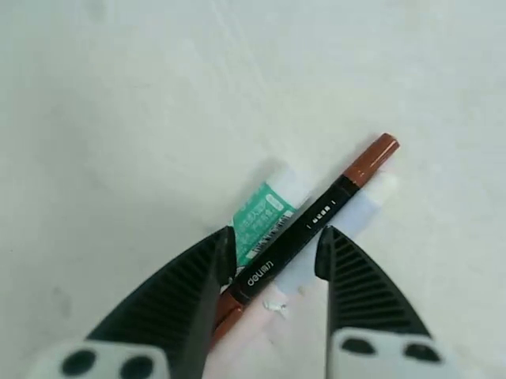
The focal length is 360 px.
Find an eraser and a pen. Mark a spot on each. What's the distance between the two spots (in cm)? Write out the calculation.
Eraser: pixel (266, 214), depth ≈ 16.5 cm
Pen: pixel (316, 217), depth ≈ 16.3 cm
Gap in the image plane ≈ 2.3 cm
Depth gap = 16.5 - 16.3 = 0.2 cm
Distance = sqrt(gap in the image plane^2 + depth gap^2) = sqrt(2.3^2 + 0.2^2) = 2.3 cm
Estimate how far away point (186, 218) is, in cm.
18.0
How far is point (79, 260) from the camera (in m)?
0.190
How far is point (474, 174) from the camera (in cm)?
16.3
